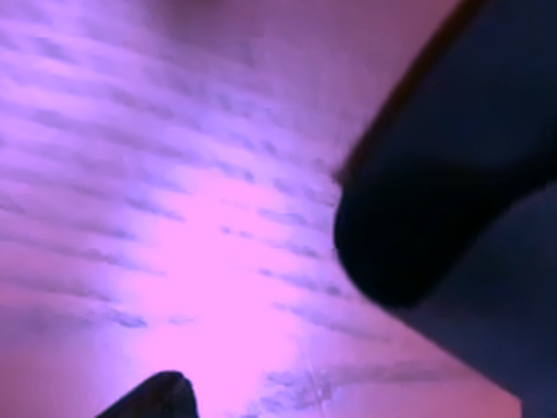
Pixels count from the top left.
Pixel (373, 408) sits 187 millimeters from the camera.
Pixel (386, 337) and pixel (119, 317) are 61 millimeters apart.
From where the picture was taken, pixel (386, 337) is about 174 millimeters away.
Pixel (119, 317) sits 164 millimeters from the camera.
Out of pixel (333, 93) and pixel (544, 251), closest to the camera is pixel (333, 93).
